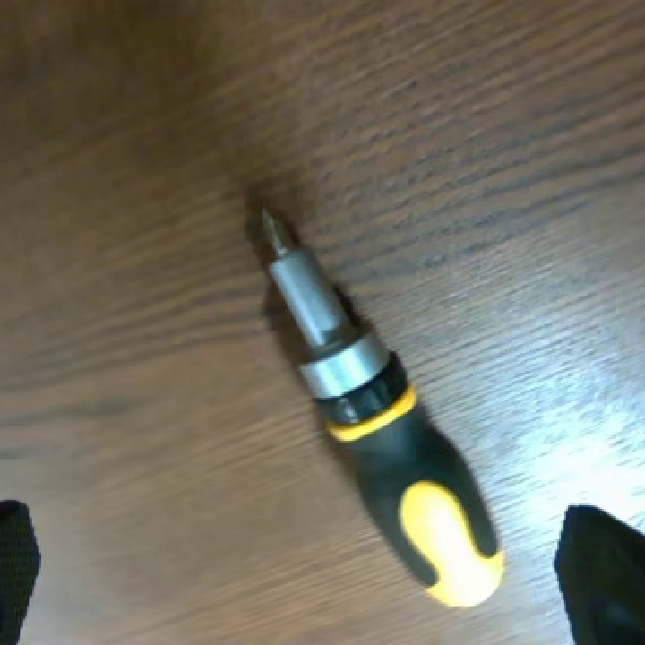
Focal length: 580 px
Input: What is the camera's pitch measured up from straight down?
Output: 18 degrees
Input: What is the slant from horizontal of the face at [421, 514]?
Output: 3 degrees
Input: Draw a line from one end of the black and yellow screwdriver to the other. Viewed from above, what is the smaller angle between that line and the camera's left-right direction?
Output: 59 degrees
